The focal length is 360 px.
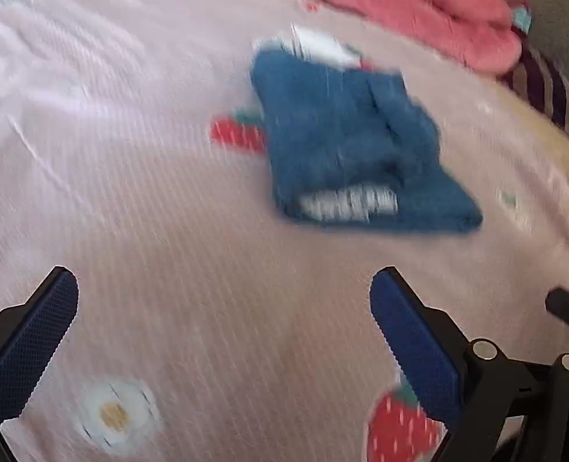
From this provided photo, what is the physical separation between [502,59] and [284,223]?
112.0 centimetres

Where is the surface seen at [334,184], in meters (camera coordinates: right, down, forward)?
(0.029, -0.027, 0.210)

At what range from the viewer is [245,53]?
376mm

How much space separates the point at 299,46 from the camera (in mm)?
437

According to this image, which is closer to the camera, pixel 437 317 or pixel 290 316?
pixel 437 317

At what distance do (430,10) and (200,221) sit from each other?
915 mm

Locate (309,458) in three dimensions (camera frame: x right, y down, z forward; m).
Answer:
(0.017, 0.111, 0.151)

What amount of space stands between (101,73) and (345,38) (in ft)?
1.33

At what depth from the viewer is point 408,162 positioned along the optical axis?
0.744 feet

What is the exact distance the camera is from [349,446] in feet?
0.52

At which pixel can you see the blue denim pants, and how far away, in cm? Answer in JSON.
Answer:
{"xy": [358, 146], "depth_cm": 20.9}

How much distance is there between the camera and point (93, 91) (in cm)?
25.0

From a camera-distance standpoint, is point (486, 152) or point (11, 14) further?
point (486, 152)

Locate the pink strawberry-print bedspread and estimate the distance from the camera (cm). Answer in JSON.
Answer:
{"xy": [105, 174], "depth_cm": 20.2}

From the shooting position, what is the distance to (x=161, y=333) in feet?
0.52

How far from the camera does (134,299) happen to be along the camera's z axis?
16.2 cm

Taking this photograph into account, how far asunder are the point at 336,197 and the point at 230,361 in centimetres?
11.8

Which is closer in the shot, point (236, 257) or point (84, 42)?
point (236, 257)

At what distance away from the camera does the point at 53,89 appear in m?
0.23
